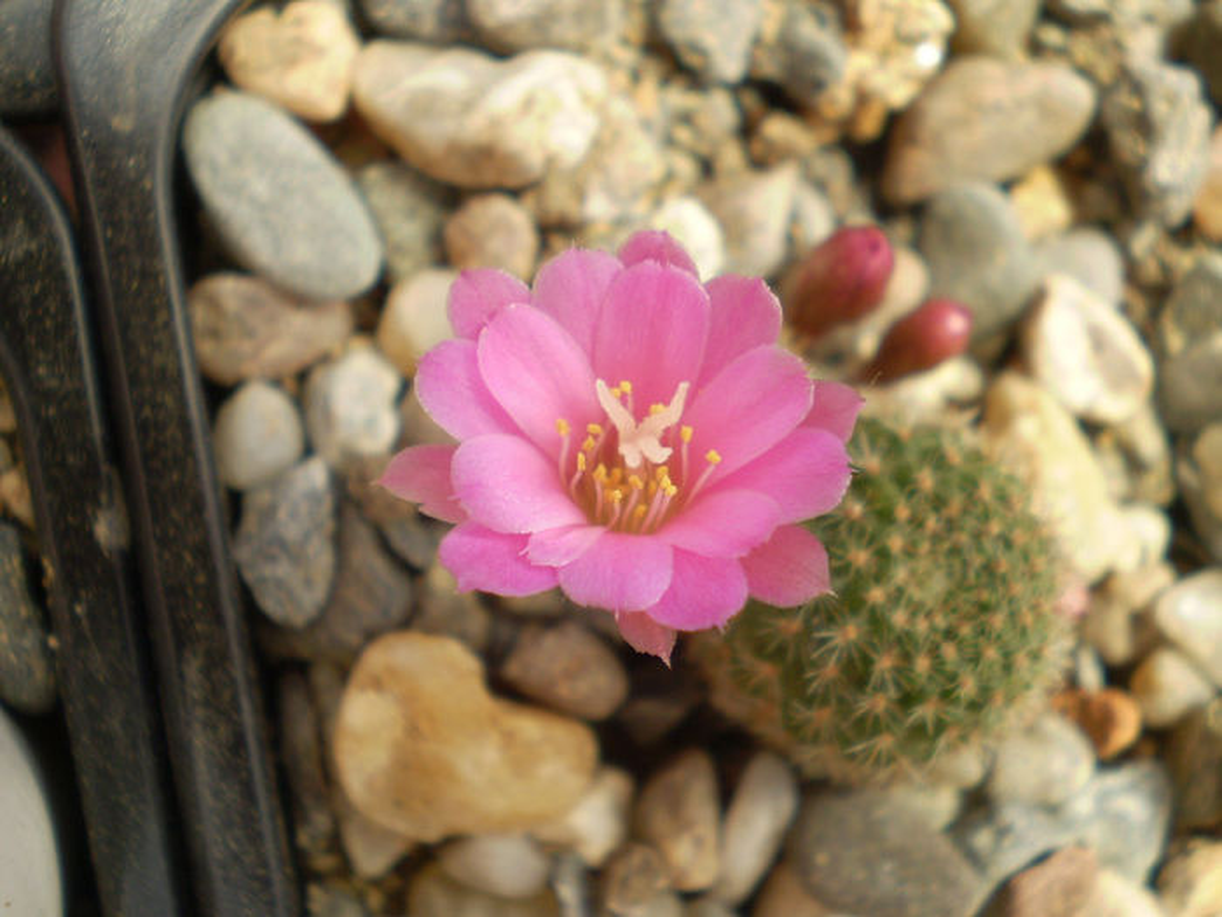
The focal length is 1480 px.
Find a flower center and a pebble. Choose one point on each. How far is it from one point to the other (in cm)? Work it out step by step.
Flower center: pixel (632, 461), depth ~ 9.0 cm
Pebble: pixel (453, 746), depth ~ 11.0 cm
Offset across the image ~ 2.5 cm
Depth offset = 11.0 - 9.0 = 2.0 cm
Total distance = sqrt(offset across the image**2 + depth offset**2) = sqrt(2.5**2 + 2.0**2) = 3.2 cm
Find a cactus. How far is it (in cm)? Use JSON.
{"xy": [901, 615], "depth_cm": 9.9}
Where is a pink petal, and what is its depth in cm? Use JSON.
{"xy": [652, 332], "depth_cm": 9.1}
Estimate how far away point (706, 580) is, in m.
0.08
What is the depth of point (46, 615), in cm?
10.6
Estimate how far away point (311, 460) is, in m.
0.12
